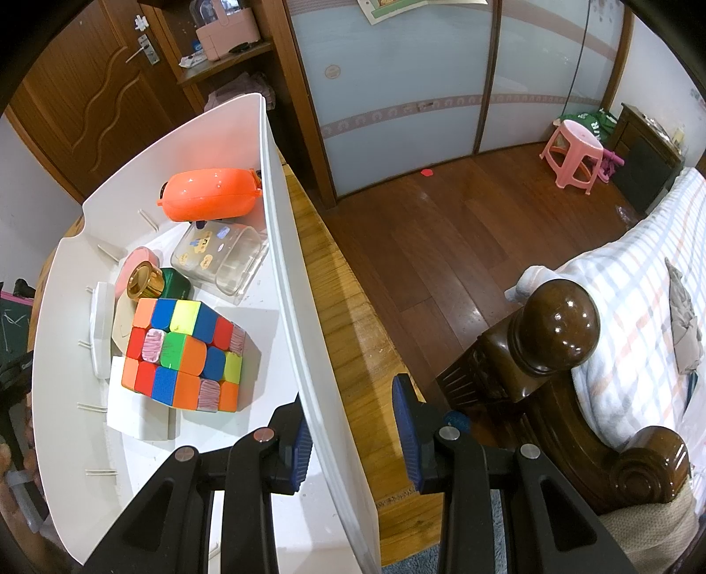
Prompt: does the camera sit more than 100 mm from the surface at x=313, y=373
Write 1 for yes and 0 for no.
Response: 0

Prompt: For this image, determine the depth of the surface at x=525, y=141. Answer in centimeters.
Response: 109.5

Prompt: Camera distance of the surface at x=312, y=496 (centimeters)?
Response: 12.7

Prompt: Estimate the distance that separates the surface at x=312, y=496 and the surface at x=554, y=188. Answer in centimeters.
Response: 151.1

